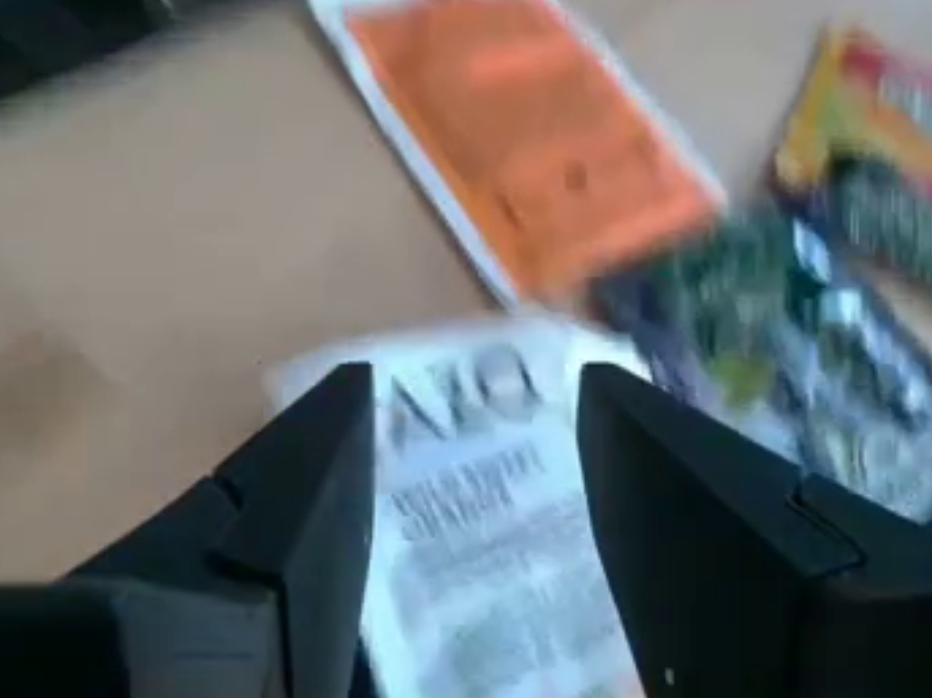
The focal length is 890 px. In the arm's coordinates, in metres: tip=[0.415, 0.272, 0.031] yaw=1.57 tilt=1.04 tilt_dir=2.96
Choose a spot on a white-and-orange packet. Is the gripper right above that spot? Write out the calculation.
White-and-orange packet: at (474, 506)
Going straight down, the gripper lands at: (433, 471)
Offset right in the image ~ 0.006 m
Offset up in the image ~ -0.004 m
Image right, in the arm's axes = (cos(yaw), sin(yaw)) = (cos(1.57), sin(1.57)) = (0.001, 1.000)
Image up, in the arm's axes = (-sin(yaw), cos(yaw)) = (-1.000, 0.001)
Move = offset right * image right + offset up * image up = 0.006 * (0.001, 1.000) + (-0.004) * (-1.000, 0.001) = (0.004, 0.006) m
New position = tip + move = (0.415, 0.272) + (0.004, 0.006) = (0.419, 0.278) m
Length of the move = sqrt(0.004**2 + 0.006**2) = 0.007 m
Lined up (within 0.02 m)? 0.007 < 0.02, so yes
